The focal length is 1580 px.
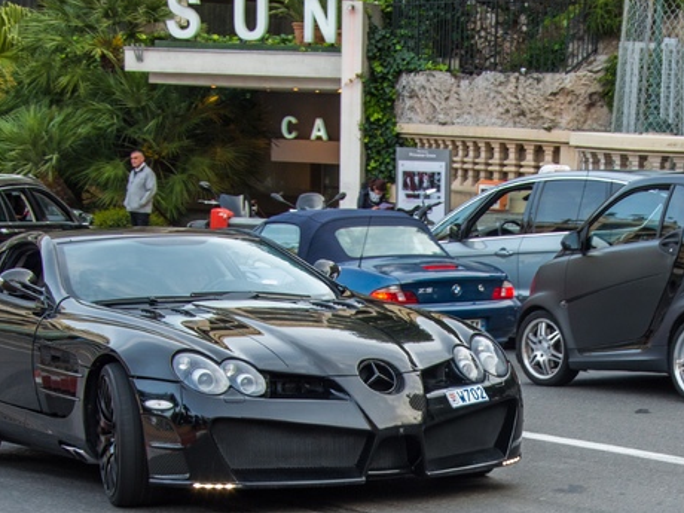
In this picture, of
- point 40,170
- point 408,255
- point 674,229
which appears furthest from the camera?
point 40,170

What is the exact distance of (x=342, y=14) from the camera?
1158 inches

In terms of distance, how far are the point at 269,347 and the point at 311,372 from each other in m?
0.27

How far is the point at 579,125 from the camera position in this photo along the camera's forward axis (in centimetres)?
2518

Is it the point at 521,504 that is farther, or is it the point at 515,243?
the point at 515,243

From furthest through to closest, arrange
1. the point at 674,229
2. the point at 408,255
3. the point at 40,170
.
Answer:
the point at 40,170 > the point at 408,255 > the point at 674,229

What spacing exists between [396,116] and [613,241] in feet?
56.4

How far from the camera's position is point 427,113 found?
28.4 meters

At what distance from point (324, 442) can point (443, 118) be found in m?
21.1

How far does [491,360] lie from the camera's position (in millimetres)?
7985

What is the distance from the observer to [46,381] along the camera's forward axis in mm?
8134

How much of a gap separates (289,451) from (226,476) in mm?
303

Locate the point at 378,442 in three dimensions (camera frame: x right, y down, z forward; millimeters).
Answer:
(166, 846, 7202)

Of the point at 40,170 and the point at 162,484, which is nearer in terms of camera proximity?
the point at 162,484

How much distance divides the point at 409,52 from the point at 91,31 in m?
7.58

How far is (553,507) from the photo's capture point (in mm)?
7529

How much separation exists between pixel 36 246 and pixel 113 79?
24.1 metres

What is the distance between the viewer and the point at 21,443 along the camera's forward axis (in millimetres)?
8541

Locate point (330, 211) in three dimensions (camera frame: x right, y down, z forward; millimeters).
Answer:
(-108, -430, 15280)

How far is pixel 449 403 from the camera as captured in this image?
7469mm

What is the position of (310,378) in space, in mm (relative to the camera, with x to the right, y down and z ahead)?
(-146, 557, 7234)

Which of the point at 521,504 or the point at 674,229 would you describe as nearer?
the point at 521,504

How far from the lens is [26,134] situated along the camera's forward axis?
31275 mm
